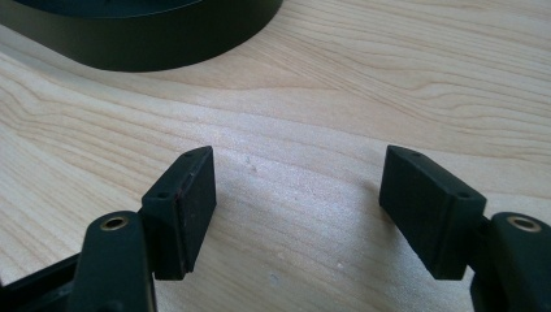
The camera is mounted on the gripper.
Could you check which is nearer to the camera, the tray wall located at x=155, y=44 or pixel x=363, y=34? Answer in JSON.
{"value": "tray wall located at x=155, y=44"}
